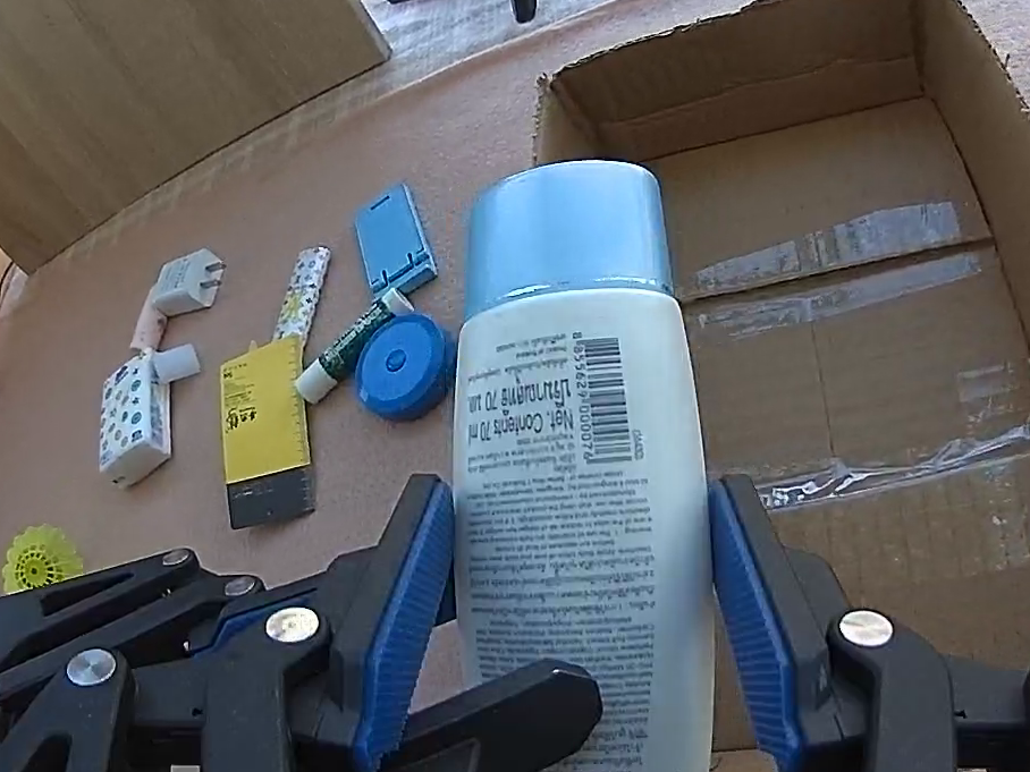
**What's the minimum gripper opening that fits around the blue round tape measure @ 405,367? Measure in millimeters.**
48

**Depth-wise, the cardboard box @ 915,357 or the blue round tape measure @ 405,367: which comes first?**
cardboard box

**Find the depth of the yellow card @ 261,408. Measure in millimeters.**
327

